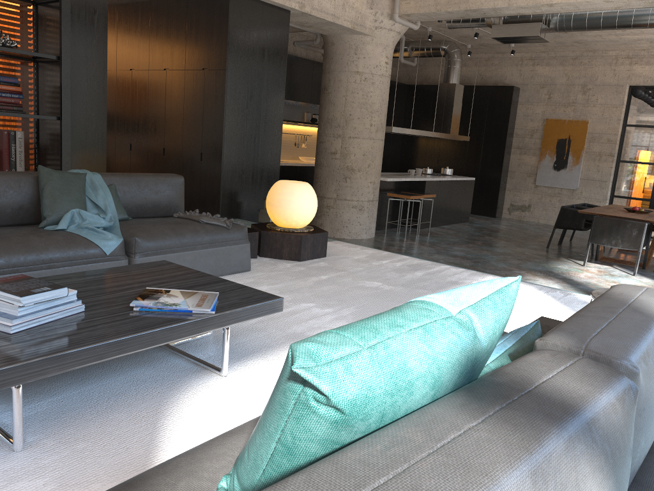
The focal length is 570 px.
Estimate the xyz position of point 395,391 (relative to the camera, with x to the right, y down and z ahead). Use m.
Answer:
(0.10, 0.21, 0.82)

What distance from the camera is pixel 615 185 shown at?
12.3 metres

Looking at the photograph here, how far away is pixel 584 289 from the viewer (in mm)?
6738

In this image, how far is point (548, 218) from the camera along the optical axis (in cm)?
1299

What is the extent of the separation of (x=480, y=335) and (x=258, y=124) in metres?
6.29

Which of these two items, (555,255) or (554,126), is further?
(554,126)

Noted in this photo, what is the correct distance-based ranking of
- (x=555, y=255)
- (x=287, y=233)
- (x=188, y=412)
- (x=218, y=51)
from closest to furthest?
(x=188, y=412) → (x=287, y=233) → (x=218, y=51) → (x=555, y=255)

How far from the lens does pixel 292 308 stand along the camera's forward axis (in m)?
3.52

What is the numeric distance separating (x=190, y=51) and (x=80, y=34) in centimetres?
189

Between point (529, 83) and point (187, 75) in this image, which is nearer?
point (187, 75)

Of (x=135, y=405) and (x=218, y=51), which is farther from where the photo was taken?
(x=218, y=51)

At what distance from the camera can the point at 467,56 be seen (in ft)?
45.3

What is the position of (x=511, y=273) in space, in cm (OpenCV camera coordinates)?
(239, 36, 733)

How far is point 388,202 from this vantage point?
9.53m

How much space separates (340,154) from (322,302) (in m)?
5.24

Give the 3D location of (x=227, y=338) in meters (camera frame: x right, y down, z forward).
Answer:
(-0.42, 0.40, 2.41)

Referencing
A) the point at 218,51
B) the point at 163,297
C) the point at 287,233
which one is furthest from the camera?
the point at 218,51

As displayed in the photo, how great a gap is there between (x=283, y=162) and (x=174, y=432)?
32.1 ft

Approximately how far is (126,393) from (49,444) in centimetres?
40

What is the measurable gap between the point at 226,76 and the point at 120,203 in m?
3.03

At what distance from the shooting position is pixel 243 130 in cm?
676

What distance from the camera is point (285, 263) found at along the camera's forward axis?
4704 mm

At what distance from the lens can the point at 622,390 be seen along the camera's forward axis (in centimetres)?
100
